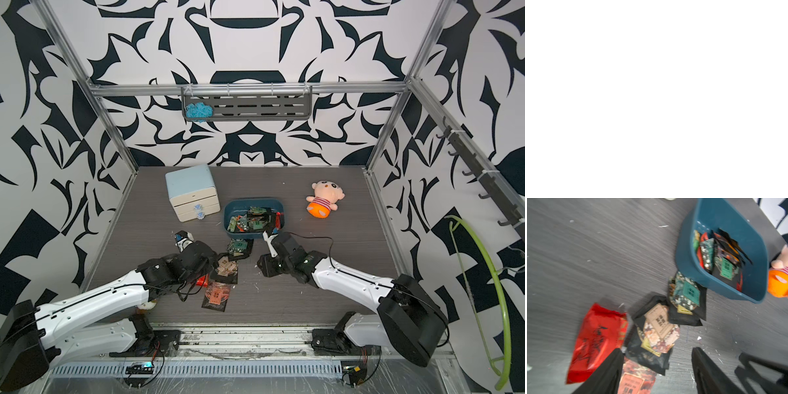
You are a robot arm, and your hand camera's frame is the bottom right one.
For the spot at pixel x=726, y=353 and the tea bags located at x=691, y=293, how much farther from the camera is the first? 64 mm.
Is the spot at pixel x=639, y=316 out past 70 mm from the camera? Yep.
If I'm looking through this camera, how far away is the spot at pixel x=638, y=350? 172 mm.
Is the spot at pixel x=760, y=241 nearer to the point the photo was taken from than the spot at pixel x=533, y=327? Nope.
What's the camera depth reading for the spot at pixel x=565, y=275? 149 mm.
